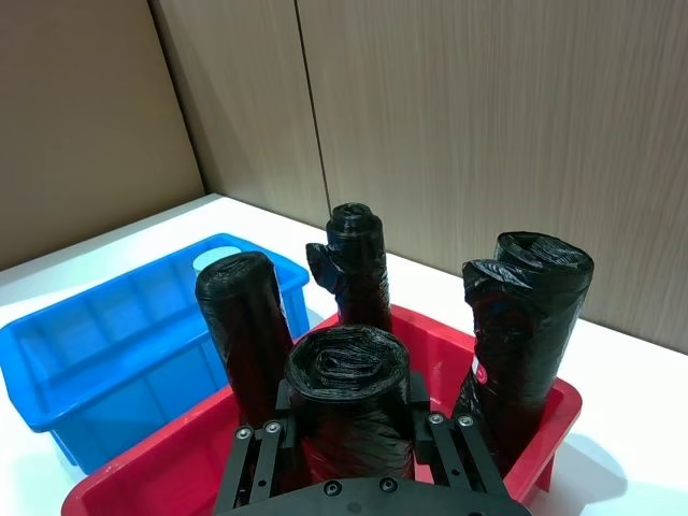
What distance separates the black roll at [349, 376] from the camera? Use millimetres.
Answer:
Around 139 millimetres.
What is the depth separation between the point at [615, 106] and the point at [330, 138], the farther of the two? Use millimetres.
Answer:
Depth difference is 251 millimetres.
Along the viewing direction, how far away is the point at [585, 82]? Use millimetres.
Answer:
Its depth is about 321 millimetres.
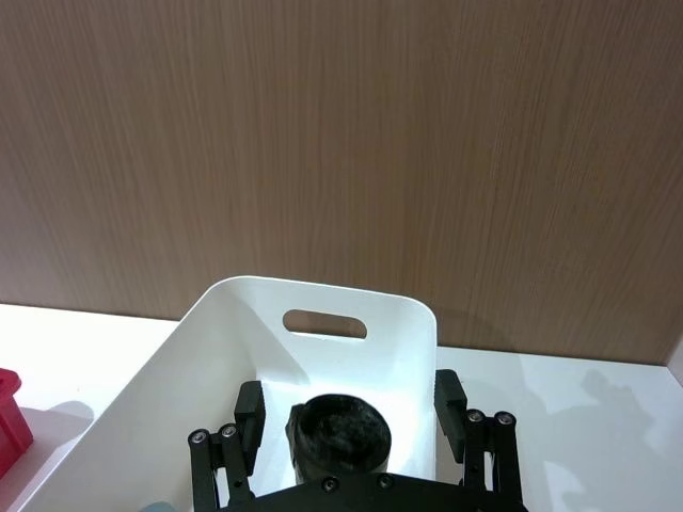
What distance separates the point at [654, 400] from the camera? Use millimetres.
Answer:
Around 413 millimetres.
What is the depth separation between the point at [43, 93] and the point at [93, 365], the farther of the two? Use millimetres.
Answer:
Depth difference is 60 millimetres.
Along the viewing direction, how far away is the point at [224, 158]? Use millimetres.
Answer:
Its depth is about 397 millimetres.
